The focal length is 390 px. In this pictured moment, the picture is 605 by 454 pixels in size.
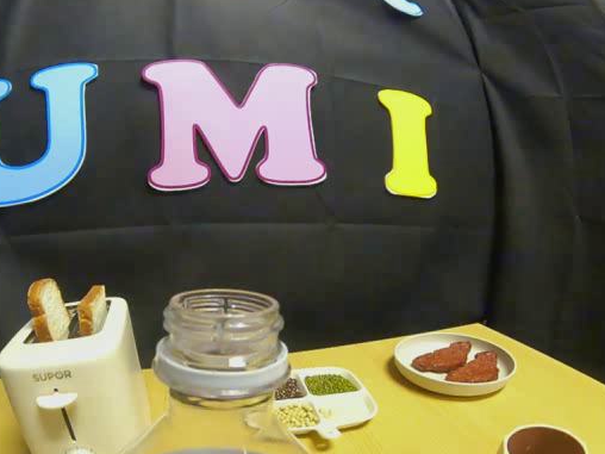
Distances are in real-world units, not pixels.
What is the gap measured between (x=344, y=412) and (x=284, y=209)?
1.435 ft

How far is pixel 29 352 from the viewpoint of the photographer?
246mm

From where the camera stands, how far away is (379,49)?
873 mm

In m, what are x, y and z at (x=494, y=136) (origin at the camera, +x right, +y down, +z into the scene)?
(0.592, -0.348, 1.064)

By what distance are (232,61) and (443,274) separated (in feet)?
2.377

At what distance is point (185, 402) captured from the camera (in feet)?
0.257

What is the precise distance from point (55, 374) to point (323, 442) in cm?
28.1

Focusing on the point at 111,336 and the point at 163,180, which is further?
the point at 163,180

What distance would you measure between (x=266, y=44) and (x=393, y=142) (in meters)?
0.361

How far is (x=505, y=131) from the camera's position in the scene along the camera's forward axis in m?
1.046

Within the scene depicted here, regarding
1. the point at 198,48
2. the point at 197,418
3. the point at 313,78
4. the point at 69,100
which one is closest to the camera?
the point at 197,418

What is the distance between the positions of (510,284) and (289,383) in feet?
2.752

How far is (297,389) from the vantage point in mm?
455

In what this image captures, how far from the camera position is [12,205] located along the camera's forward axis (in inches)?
20.46

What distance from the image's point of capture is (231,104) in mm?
689

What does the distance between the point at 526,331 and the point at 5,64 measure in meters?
1.436

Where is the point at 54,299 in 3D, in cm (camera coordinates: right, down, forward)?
(-26.0, 7.7, 34.5)

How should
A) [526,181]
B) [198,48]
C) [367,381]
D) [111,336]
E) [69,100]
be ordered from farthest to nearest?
1. [526,181]
2. [198,48]
3. [69,100]
4. [367,381]
5. [111,336]

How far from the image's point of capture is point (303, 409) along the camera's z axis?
0.401 meters

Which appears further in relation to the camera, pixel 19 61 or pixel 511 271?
pixel 511 271

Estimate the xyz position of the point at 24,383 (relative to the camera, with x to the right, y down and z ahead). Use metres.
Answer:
(-0.217, 0.131, 0.225)

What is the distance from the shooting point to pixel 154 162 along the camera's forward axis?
0.628 m
